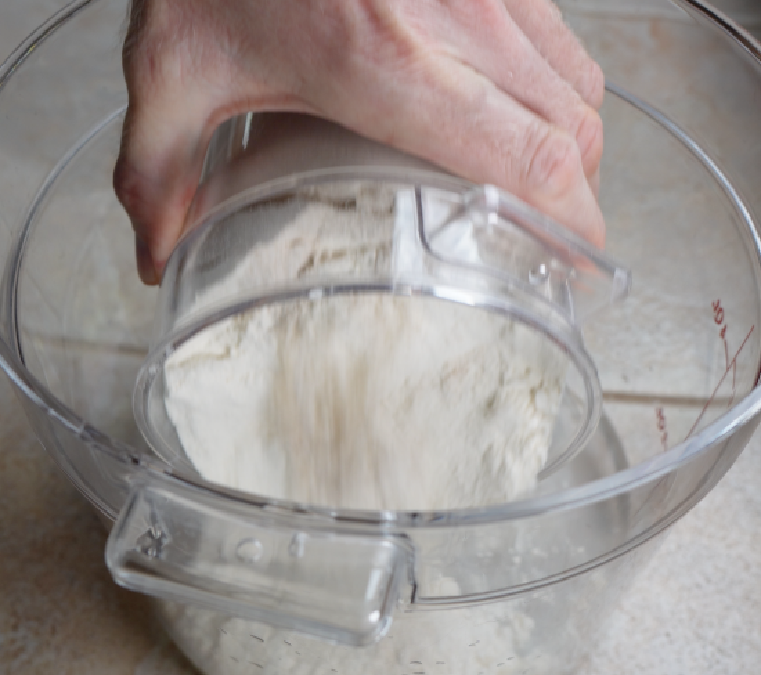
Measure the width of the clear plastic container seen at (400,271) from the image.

118 mm

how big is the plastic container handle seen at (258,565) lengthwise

66 mm

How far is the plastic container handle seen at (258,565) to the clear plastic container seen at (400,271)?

82 mm

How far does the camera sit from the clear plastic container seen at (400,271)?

315 mm

